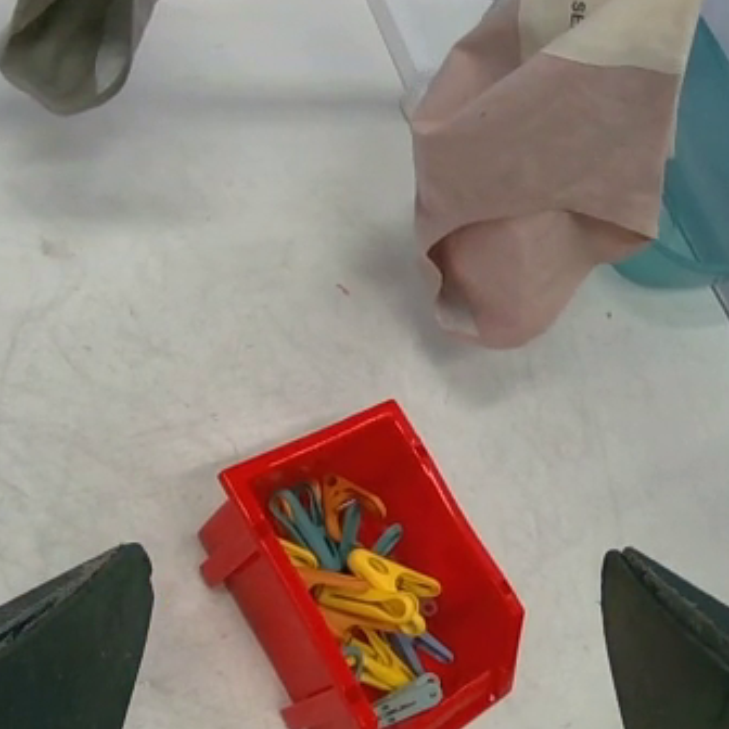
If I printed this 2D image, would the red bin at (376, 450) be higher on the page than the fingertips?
yes

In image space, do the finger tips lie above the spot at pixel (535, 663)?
yes

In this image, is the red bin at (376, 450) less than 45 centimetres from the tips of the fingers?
yes

